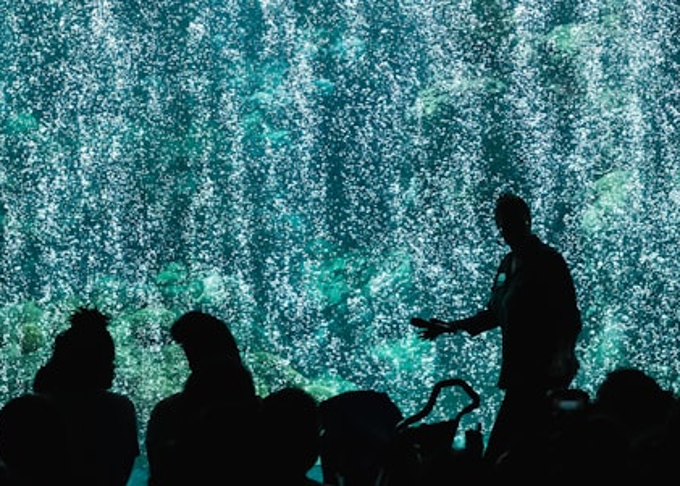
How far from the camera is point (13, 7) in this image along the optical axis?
18.8 meters

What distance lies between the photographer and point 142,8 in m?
19.2

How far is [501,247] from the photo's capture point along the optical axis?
1587 centimetres

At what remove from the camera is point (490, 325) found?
5.68 m

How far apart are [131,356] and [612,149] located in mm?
6225

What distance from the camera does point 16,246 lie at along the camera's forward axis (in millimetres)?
18006

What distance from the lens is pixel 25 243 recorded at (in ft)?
59.3

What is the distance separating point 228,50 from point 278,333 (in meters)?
4.09

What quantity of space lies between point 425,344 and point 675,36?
478 cm

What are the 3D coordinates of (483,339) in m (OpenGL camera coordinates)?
(1.61, -1.09, -15.96)

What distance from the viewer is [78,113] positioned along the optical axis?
18.6m

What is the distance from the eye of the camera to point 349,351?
56.2 feet

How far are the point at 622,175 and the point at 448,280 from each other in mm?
2439

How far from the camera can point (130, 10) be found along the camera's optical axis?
62.3 feet

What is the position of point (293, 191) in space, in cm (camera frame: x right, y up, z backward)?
(-60, 67, -1836)

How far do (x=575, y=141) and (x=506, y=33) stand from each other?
1.54 m

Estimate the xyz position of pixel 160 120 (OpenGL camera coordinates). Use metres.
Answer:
(-2.49, 1.71, -19.96)

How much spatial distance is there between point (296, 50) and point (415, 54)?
1.54m
